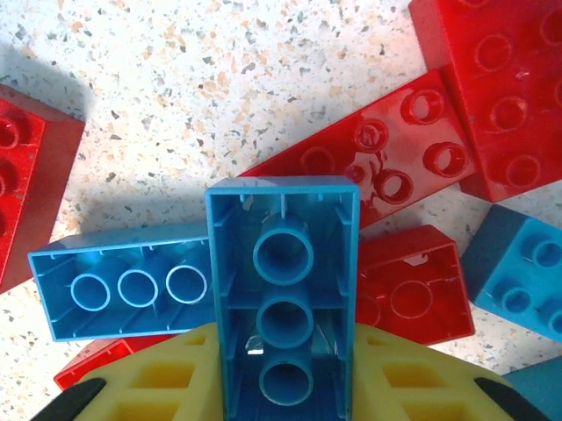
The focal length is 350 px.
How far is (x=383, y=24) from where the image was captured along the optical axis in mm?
107

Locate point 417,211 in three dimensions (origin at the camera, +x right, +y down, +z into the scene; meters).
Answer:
(0.047, -0.001, 0.120)

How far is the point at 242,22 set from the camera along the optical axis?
0.357 ft

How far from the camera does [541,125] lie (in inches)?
3.67

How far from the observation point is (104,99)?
117 millimetres

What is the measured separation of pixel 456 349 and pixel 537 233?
2.21 inches

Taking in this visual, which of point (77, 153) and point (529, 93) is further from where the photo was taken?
point (77, 153)

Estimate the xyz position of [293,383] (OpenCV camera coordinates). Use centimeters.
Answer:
(0.3, 4.2, 8.4)

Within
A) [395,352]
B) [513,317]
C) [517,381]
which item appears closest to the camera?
[395,352]

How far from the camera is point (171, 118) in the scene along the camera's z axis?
117 mm

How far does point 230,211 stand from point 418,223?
72 millimetres

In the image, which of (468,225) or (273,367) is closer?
(273,367)

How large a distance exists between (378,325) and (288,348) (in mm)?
38

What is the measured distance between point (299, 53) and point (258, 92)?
1.8cm

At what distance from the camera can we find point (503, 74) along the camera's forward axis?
0.091m

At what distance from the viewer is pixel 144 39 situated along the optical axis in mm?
112

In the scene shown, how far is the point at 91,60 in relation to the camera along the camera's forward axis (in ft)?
0.374
